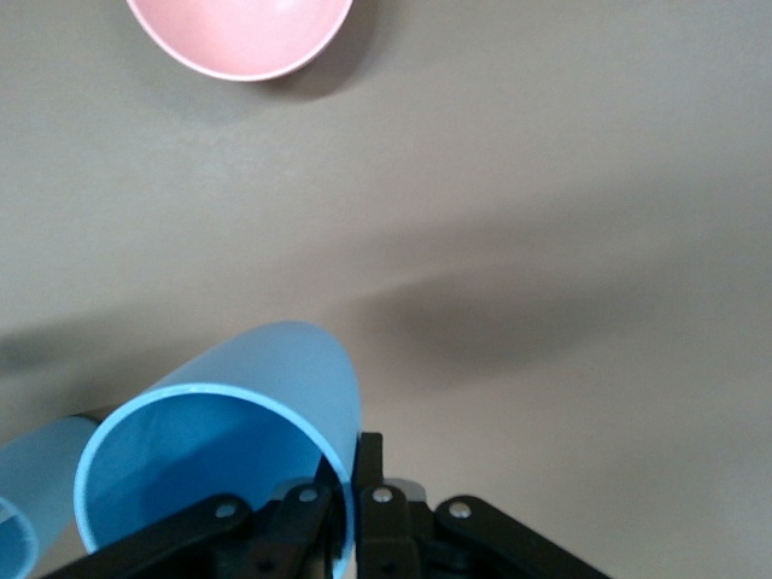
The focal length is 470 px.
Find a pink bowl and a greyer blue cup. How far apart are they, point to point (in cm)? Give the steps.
Pink bowl: at (226, 39), depth ~ 29.5 cm
Greyer blue cup: at (245, 421), depth ~ 21.2 cm
Difference across the image ~ 22.4 cm
Depth difference = 29.5 - 21.2 = 8.3 cm
Distance = sqrt(difference across the image**2 + depth difference**2) = sqrt(22.4**2 + 8.3**2) = 23.9 cm
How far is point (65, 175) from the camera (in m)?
0.333
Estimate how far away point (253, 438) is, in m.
0.209
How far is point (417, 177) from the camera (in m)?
0.334
